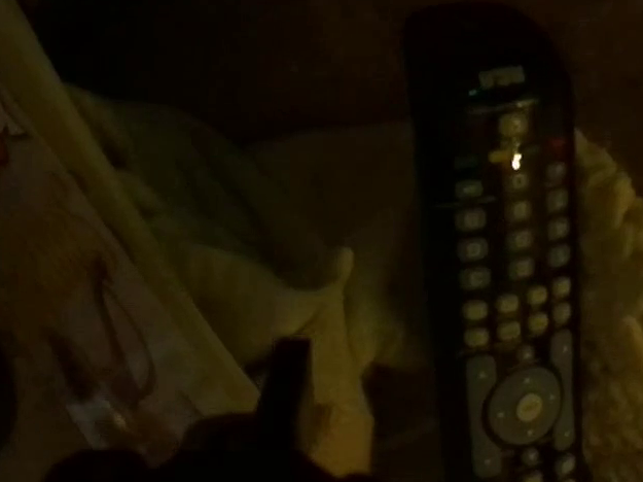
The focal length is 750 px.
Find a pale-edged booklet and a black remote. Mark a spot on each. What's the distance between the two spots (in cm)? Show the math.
Pale-edged booklet: at (74, 291), depth ≈ 24.4 cm
Black remote: at (516, 230), depth ≈ 20.9 cm
Difference across the image ≈ 13.8 cm
Depth difference = 24.4 - 20.9 = 3.5 cm
Straight-line distance = sqrt(difference across the image^2 + depth difference^2) = sqrt(13.8^2 + 3.5^2) = 14.2 cm
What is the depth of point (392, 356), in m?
0.230
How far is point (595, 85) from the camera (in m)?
0.236
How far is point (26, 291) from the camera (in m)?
0.281
